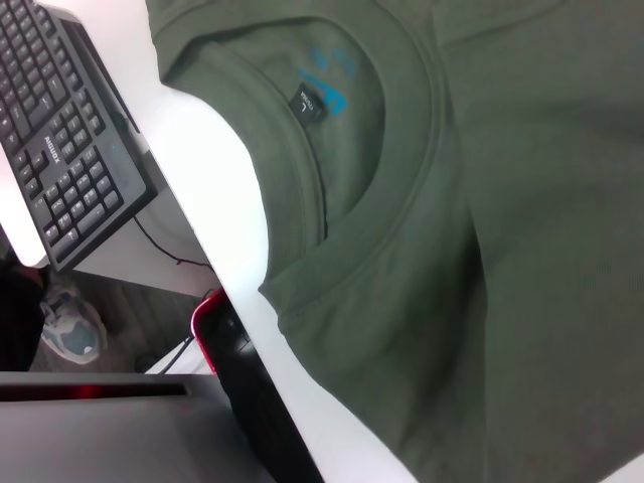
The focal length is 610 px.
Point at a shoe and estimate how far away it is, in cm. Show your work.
Position in the image: (70, 326)
Edge pixels: (44, 298), (98, 357)
Apparent size = sqrt((98 - 44)**2 + (357 - 298)**2) = 80 px
Physical size ~ 14.3 cm
Depth = focal length * physical size / apparent size = 610 * 14.3 / 80 = 109.0 cm
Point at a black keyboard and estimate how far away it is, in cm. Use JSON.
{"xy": [60, 151], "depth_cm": 59.1}
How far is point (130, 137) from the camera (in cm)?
57.8
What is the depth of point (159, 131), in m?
0.327
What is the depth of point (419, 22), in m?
0.273
